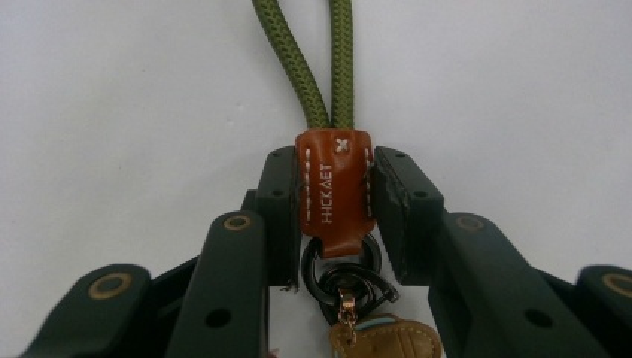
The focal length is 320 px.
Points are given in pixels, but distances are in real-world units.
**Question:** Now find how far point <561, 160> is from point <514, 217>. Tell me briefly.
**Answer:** Around 0.026 m.

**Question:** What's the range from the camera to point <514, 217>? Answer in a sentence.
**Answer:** It's about 0.115 m away.

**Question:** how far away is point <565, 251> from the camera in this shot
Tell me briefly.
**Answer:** Close to 0.117 m.

